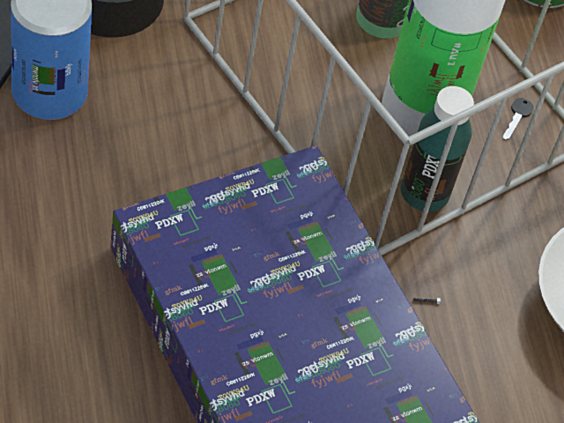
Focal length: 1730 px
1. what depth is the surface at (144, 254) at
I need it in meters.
About 1.37 m
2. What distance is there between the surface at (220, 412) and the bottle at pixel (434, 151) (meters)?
About 0.29 m
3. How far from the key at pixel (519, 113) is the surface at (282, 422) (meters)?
About 0.42 m
